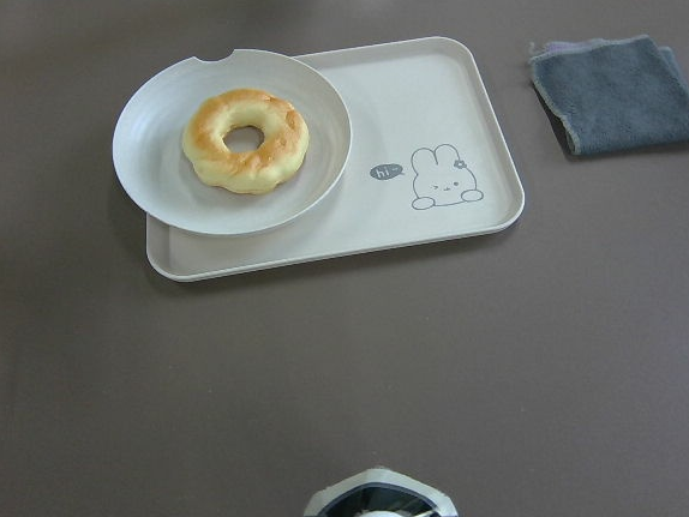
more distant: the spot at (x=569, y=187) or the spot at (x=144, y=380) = the spot at (x=569, y=187)
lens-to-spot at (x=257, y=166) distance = 45 cm
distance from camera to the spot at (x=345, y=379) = 40 cm
